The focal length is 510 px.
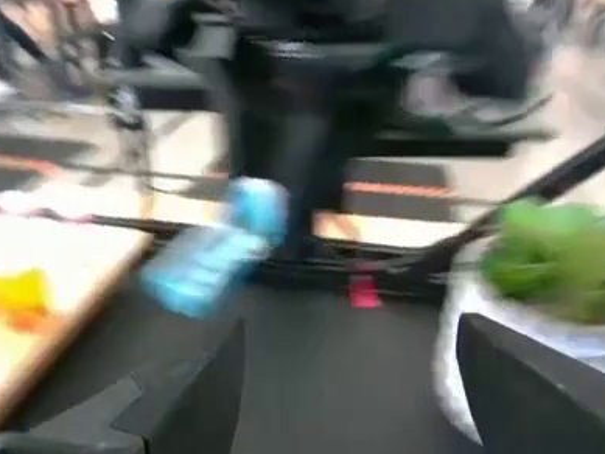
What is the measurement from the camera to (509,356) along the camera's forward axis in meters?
0.082

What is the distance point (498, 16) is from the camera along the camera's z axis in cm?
17.0

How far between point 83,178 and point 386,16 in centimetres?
297.5

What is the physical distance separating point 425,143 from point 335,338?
51.2 centimetres

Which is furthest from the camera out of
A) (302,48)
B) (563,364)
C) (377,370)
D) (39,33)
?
(39,33)

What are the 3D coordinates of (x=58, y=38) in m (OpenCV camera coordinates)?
(-2.004, -1.550, 4.183)

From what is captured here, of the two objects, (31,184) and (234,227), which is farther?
(31,184)

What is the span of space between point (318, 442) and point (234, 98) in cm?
27.1

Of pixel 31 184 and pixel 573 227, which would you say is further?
pixel 31 184

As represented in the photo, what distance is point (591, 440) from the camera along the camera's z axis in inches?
2.45

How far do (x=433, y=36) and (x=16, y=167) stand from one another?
327.4cm

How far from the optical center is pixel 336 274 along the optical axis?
0.561m

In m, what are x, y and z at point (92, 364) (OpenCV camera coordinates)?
(-0.187, 0.123, 0.444)

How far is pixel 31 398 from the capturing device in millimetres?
408

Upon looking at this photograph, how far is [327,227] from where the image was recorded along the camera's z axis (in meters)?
0.643

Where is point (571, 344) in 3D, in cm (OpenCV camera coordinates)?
(16.9, 7.4, 31.0)

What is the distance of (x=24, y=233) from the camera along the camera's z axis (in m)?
0.556

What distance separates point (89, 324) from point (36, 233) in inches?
5.37

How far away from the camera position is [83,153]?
319.9cm

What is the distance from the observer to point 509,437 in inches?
3.24

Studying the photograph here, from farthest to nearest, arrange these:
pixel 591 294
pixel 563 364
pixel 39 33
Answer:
pixel 39 33, pixel 591 294, pixel 563 364

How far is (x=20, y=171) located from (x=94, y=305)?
280.3 centimetres
